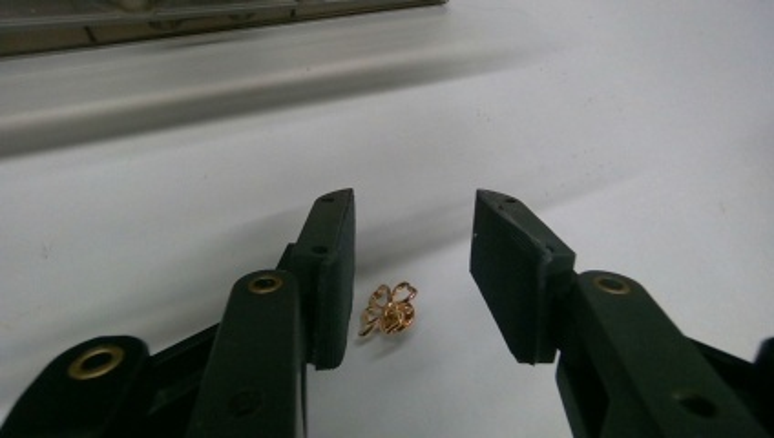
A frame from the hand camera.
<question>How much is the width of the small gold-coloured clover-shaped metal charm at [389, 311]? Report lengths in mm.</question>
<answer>15</answer>
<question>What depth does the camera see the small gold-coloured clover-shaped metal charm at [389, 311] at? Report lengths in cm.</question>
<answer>12.2</answer>
